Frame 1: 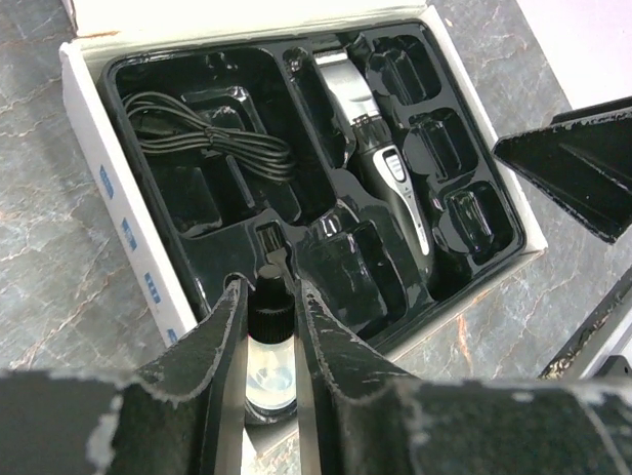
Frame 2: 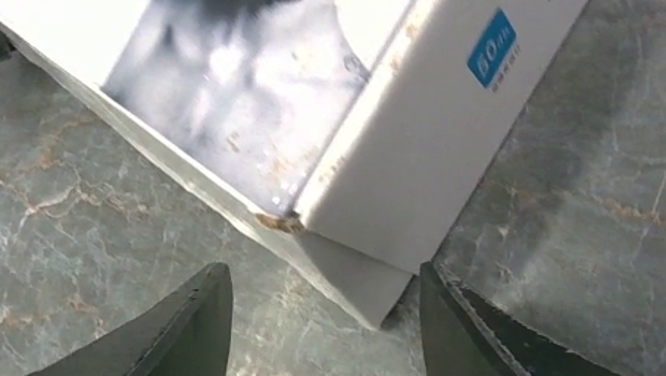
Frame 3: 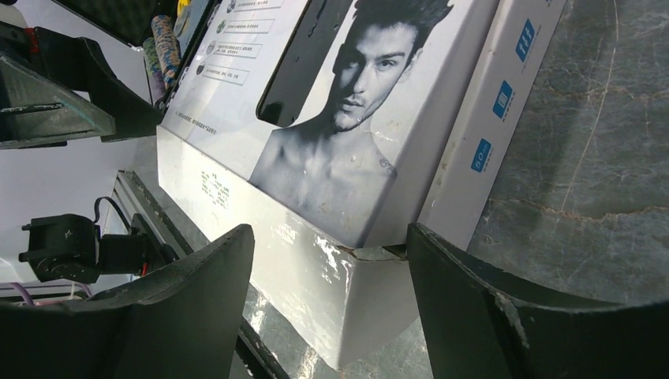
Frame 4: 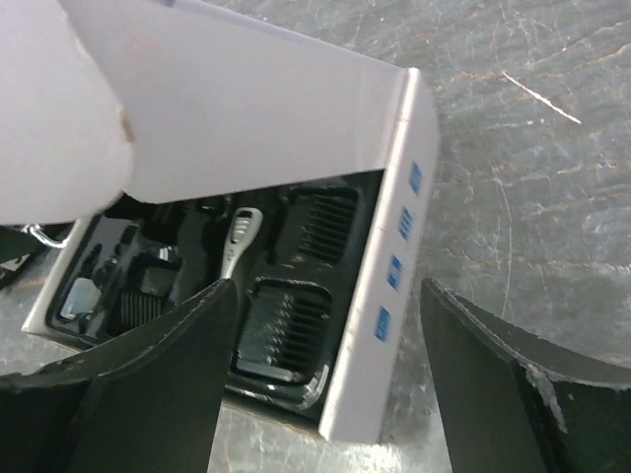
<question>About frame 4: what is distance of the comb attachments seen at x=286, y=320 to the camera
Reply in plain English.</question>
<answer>I'd say 9 in.</answer>
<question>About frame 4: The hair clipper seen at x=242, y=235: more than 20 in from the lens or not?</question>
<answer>no</answer>
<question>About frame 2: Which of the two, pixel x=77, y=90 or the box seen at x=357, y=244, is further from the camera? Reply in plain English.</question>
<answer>Pixel x=77, y=90 is the farther one.</answer>
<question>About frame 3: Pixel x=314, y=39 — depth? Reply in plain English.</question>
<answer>8 in from the camera.</answer>
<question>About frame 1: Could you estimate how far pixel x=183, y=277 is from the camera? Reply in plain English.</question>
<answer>About 8 in.</answer>
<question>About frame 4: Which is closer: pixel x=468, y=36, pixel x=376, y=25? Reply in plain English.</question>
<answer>Pixel x=468, y=36, it seems.</answer>
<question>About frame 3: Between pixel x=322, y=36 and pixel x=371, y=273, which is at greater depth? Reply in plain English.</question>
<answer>Pixel x=322, y=36, by depth.</answer>
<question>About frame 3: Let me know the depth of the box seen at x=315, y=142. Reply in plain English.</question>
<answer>About 7 in.</answer>
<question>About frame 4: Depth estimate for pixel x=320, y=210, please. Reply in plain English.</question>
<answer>Depth: 10 in.</answer>
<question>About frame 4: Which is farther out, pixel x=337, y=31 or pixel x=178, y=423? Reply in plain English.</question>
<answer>Pixel x=337, y=31 is further away.</answer>
